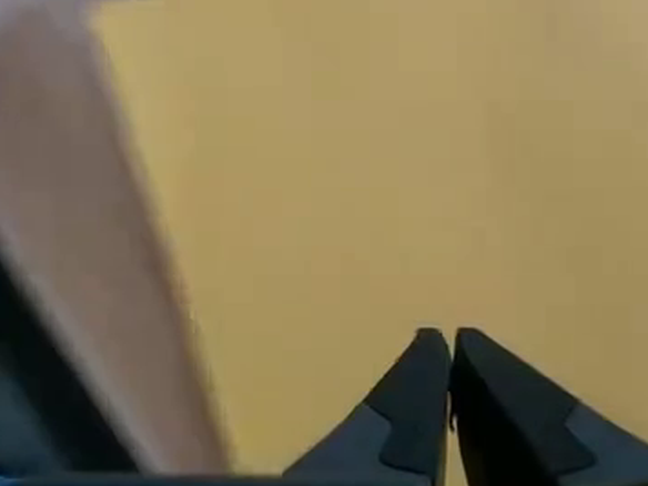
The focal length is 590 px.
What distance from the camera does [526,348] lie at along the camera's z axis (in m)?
0.15

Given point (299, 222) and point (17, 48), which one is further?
point (17, 48)

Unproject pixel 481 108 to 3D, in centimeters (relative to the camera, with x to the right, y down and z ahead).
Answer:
(4.4, -3.8, 16.1)

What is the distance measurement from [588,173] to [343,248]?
7.0 centimetres

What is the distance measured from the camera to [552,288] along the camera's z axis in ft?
0.48

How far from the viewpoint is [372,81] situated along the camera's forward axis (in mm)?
170

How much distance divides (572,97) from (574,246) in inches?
1.63

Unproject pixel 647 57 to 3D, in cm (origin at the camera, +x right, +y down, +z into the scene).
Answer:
(8.8, -5.1, 15.1)

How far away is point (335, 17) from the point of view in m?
0.18

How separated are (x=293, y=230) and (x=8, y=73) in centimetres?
11.0

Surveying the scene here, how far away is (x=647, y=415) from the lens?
139 millimetres

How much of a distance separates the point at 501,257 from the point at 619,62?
2.46 inches

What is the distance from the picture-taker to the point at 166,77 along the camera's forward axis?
18.8 centimetres

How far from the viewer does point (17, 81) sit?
20.2 cm

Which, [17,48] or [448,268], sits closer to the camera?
[448,268]

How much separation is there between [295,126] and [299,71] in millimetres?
16

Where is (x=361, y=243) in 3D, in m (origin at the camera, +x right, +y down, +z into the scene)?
(0.011, 0.000, 0.165)

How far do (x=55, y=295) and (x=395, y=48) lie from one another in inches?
4.94

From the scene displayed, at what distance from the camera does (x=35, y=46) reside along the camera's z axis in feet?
0.66

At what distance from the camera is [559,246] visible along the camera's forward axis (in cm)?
14.9
